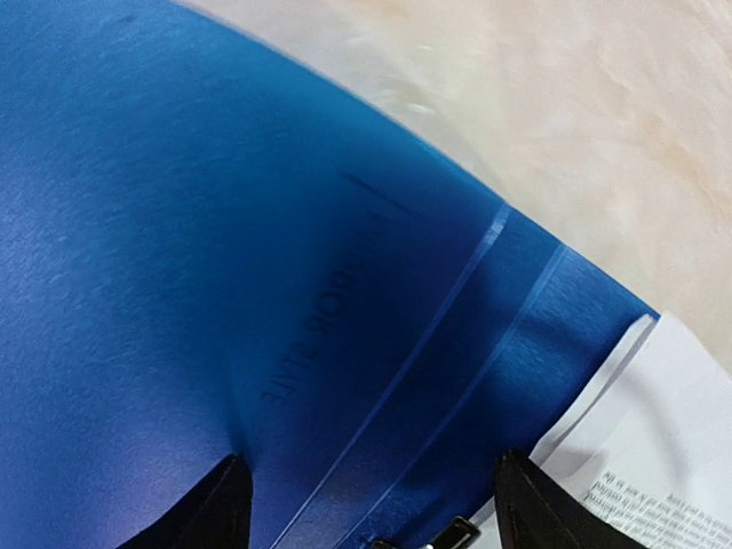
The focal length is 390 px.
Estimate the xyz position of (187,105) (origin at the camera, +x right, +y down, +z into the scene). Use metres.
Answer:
(-0.048, -0.045, 0.090)

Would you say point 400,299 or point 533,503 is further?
point 400,299

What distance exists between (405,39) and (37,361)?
0.499 ft

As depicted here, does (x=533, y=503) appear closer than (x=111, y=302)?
Yes

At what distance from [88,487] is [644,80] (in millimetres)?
228

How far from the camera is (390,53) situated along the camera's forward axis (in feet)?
0.281

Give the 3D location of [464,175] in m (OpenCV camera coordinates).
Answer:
(0.023, -0.023, 0.088)

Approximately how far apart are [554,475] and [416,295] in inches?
2.76

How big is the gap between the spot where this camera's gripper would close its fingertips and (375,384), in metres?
0.025

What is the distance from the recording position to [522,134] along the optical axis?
0.284 feet

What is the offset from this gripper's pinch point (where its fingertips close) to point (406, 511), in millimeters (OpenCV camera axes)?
(10, 19, 9)

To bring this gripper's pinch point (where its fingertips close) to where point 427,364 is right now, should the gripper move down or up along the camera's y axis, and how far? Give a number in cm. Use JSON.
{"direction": "up", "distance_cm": 3.0}

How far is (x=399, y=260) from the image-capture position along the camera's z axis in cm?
9.2

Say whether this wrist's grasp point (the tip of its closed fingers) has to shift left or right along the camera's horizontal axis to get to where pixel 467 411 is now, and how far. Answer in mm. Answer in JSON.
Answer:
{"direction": "right", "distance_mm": 25}

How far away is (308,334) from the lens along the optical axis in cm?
9.7

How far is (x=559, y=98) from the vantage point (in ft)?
0.277

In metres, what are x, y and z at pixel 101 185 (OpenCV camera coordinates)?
(-0.078, -0.025, 0.094)

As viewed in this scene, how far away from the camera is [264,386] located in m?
0.098

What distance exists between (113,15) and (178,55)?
0.113ft

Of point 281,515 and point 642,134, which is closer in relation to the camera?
point 642,134

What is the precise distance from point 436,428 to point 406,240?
50 mm

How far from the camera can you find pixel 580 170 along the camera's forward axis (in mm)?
87

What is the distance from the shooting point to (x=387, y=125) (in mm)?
88

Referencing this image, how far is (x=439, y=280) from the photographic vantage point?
0.301 feet

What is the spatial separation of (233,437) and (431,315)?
0.066 m
